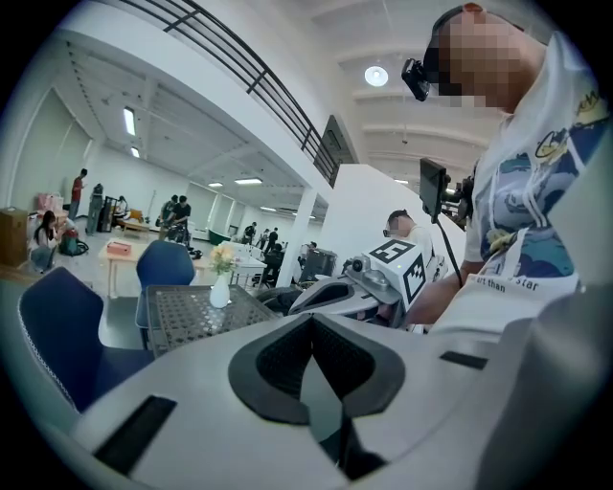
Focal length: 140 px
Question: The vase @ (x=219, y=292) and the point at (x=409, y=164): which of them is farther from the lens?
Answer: The point at (x=409, y=164)

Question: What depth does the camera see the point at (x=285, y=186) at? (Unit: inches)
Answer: 168.1in

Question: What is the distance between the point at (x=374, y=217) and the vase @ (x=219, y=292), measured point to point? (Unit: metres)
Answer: 3.606m

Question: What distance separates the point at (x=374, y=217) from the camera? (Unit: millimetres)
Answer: 3434mm

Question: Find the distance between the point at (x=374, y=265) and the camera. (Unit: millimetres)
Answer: 193mm

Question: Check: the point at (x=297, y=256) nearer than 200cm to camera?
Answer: Nope

